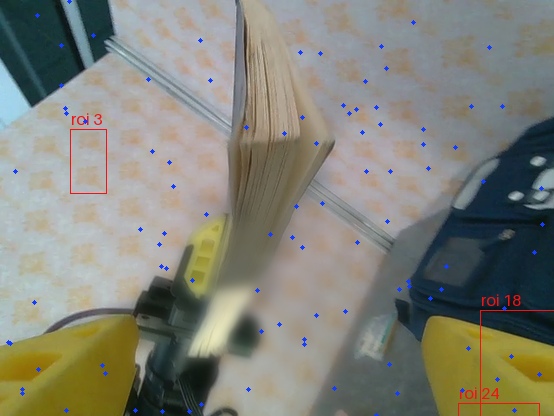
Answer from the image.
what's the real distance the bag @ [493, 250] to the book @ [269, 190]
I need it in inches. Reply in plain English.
They're about 15.8in apart.

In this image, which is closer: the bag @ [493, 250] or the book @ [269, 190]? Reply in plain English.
The book is in front.

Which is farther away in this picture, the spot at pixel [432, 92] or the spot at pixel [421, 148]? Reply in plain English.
The spot at pixel [421, 148] lies farther out.

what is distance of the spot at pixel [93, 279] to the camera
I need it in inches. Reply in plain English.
Roughly 28.1in.

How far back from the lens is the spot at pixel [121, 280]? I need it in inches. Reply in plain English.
It's about 28.8in away.

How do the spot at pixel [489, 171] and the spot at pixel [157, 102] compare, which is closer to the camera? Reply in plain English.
The spot at pixel [489, 171], it seems.

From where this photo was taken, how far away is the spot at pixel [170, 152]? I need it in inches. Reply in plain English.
The depth is 34.3in.

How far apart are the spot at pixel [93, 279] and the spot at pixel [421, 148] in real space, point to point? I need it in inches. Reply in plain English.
My estimate is 28.7in.

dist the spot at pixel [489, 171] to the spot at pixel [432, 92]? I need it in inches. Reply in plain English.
Around 6.3in, point to point.

